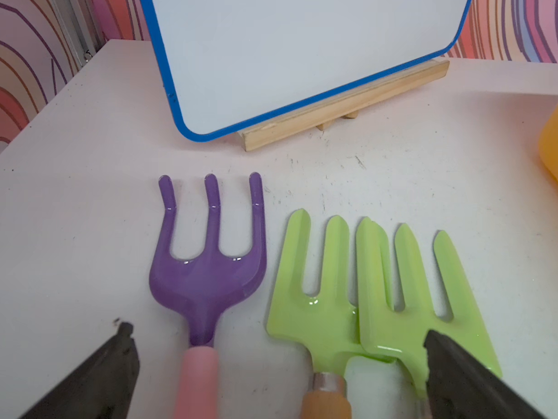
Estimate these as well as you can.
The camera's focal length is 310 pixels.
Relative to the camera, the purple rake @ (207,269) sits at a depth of 19 cm.
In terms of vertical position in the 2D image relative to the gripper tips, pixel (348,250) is further up.
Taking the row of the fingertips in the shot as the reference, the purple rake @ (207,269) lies above it.
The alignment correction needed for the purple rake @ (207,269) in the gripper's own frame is 4 cm to the left and 4 cm down.
